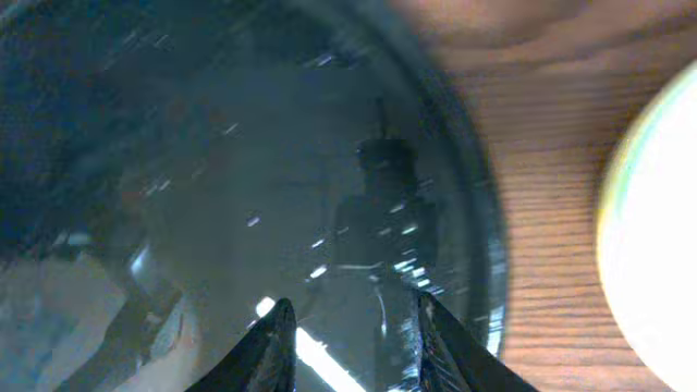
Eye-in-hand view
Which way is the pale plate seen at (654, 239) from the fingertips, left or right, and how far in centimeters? 14.9 right
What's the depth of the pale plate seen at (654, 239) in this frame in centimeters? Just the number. 16.9
